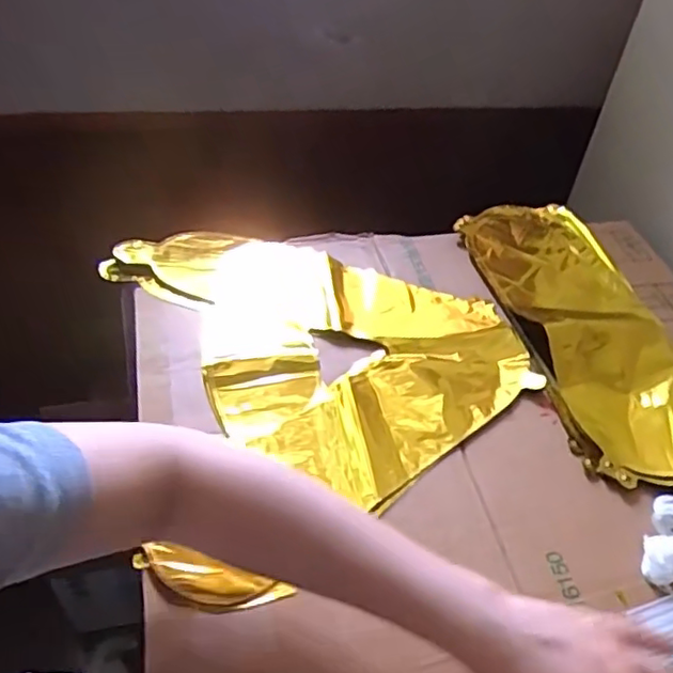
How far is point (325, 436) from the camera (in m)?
0.58
